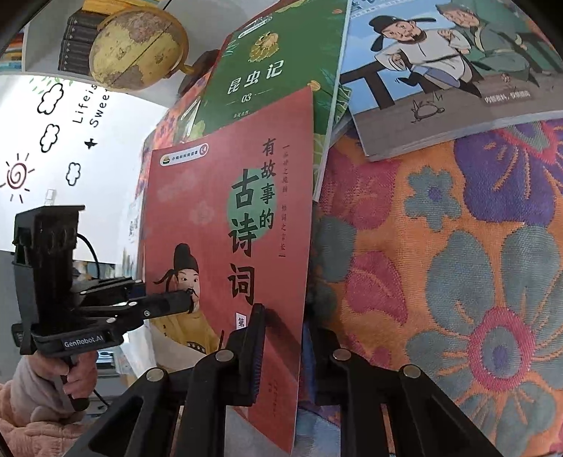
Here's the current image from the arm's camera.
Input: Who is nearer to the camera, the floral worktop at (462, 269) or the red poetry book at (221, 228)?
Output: floral worktop
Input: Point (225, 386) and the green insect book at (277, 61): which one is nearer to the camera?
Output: point (225, 386)
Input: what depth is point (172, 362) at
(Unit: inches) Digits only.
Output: 8.5
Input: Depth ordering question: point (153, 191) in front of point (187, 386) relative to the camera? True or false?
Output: False.
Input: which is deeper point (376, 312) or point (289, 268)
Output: point (289, 268)
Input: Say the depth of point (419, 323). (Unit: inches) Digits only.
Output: 3.0
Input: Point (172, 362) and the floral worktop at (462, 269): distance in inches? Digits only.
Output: 11.5
